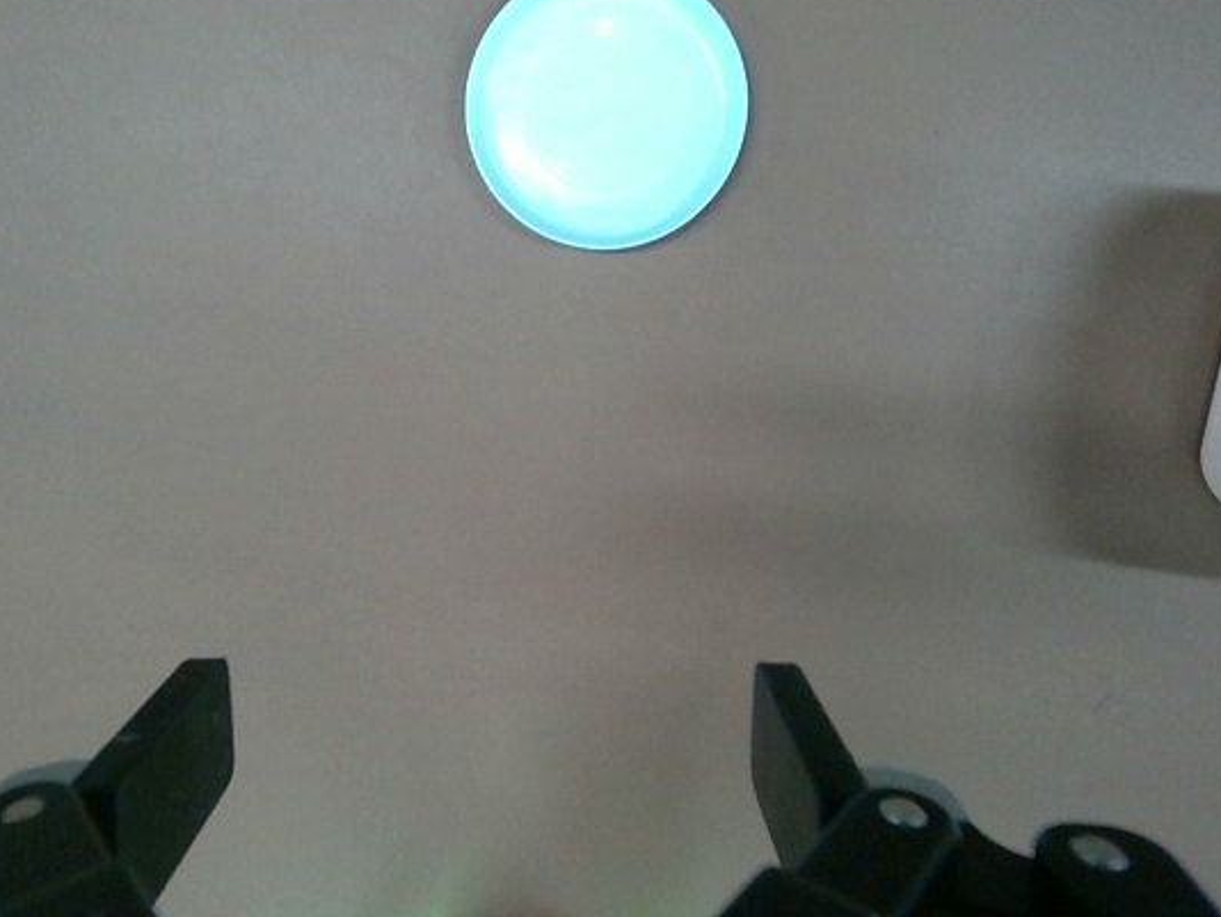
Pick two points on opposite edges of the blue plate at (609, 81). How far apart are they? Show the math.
Real size ≈ 18.3 cm
Edges: (467, 104), (746, 104)
Size in the image = 746 - 467 = 279 px
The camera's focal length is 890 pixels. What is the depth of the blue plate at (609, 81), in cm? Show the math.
Depth = focal length · real size / size in the image = 890 · 18.3 / 279 = 58.4 cm
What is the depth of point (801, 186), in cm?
59.5
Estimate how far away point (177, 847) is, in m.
0.128
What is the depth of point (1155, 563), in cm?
61.3
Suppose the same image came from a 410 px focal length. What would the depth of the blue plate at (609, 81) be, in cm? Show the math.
Depth = focal length · real size / size in the image = 410 · 18.3 / 279 = 26.9 cm
